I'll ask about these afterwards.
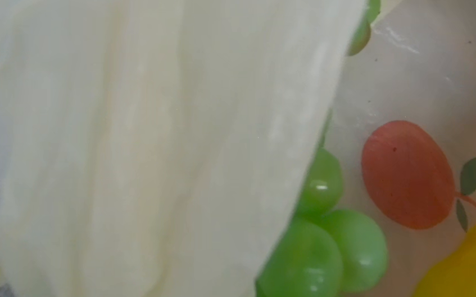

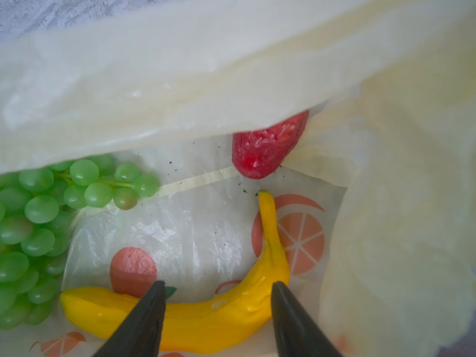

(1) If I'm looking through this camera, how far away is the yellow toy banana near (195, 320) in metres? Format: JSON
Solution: {"estimate_m": 0.136}
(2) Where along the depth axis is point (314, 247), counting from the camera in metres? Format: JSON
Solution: {"estimate_m": 0.167}
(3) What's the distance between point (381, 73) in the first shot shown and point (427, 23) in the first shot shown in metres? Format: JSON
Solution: {"estimate_m": 0.042}
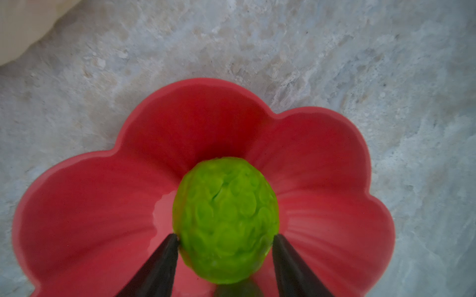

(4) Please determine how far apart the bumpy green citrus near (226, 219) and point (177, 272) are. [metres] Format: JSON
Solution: {"estimate_m": 0.120}
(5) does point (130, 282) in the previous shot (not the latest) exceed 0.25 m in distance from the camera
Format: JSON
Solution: {"estimate": false}
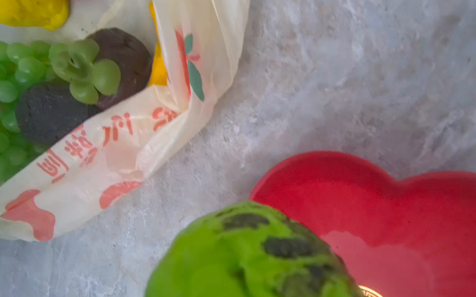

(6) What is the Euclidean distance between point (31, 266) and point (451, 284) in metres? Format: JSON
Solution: {"estimate_m": 0.430}
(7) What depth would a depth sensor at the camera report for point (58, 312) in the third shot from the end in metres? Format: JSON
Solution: {"estimate_m": 0.156}
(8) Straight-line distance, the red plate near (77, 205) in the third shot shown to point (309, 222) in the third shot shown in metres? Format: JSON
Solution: {"estimate_m": 0.185}
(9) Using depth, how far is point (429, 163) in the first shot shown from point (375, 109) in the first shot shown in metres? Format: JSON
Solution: {"estimate_m": 0.033}
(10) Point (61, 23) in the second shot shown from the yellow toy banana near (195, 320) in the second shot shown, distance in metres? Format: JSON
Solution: {"estimate_m": 0.273}
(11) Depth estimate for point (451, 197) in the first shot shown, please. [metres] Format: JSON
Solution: {"estimate_m": 0.180}
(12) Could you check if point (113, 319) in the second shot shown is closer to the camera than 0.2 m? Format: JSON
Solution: {"estimate": true}
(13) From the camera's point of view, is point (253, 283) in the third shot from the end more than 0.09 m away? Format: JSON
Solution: {"estimate": true}
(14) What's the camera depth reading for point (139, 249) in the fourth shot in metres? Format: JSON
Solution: {"estimate_m": 0.268}
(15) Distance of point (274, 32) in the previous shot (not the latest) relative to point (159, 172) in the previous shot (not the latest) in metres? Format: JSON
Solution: {"estimate_m": 0.135}
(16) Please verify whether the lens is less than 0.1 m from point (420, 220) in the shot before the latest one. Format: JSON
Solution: {"estimate": false}
